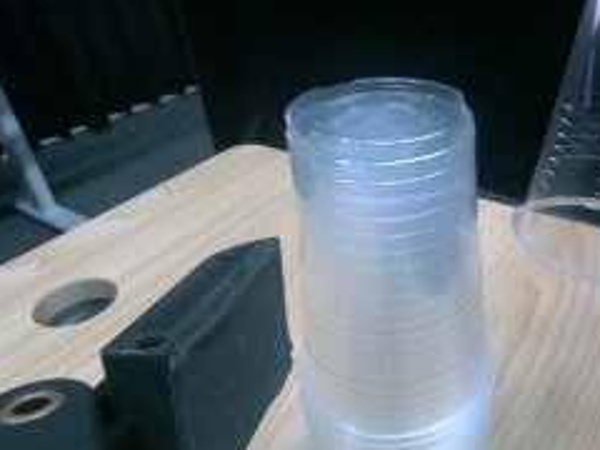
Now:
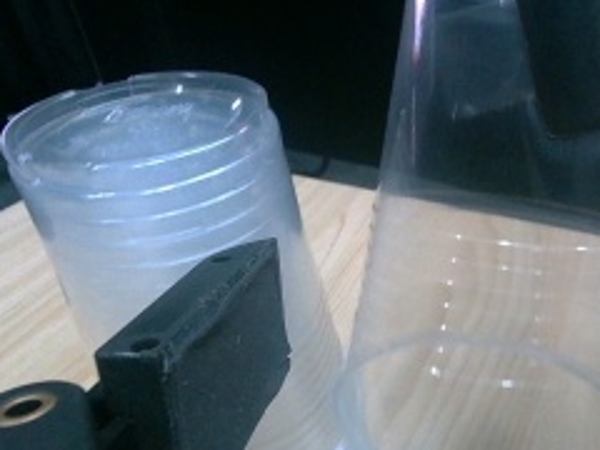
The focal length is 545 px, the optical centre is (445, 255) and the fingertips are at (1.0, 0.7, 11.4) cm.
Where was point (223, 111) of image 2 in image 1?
[435, 112]
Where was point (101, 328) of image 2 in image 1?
[326, 271]
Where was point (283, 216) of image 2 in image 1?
[467, 199]
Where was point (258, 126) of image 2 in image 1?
[462, 126]
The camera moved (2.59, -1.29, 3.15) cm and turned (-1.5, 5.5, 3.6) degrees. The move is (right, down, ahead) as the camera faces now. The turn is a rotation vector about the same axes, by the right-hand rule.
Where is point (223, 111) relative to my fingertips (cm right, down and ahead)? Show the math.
Match in image 1: (435, 112)
Lens distortion: small
Corrected for the turn = (435, 112) rotated by (1.5, -5.5, -3.6) degrees = (373, 98)
Shift in x = 373 - 223 = 150 px
Pixels from centre = 373 - 445 = -72 px
Depth = (focal length * move right - pixels from centre * move ahead) / shift = (545 * 2.59 - (-72) * 3.15) / 150 = (1411.55 - (-226.8)) / 150 = 1638.35 / 150 = 10.9 cm
Right of the camera = (x - centre x) * depth / focal length = (223 - 445) * 10.9 / 545 = -4.4 cm
Down from the camera = (y - centre y) * depth / focal length = (111 - 255) * 10.9 / 545 = -2.9 cm
From the fingertips = (right, down, depth) - fingertips = (-4.4, -2.9, 10.9) - (1.0, 0.7, 11.4) = (-5.4, -3.6, -0.5) cm
Is that point where the fingertips would close? no
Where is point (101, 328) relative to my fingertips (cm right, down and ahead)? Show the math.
Match in image 1: (326, 271)
Lens distortion: small
Corrected for the turn = (326, 271) rotated by (1.5, -5.5, -3.6) degrees = (271, 266)
Shift in x = 271 - 101 = 170 px
Pixels from centre = 271 - 445 = -174 px
Depth = (focal length * move right - pixels from centre * move ahead) / shift = (545 * 2.59 - (-174) * 3.15) / 170 = (1411.55 - (-548.1)) / 170 = 1959.65 / 170 = 11.5 cm
Right of the camera = (x - centre x) * depth / focal length = (101 - 445) * 11.5 / 545 = -7.3 cm
Down from the camera = (y - centre y) * depth / focal length = (328 - 255) * 11.5 / 545 = 1.5 cm
From the fingertips = (right, down, depth) - fingertips = (-7.3, 1.5, 11.5) - (1.0, 0.7, 11.4) = (-8.3, 0.8, 0.1) cm
Is that point where the fingertips would close? no
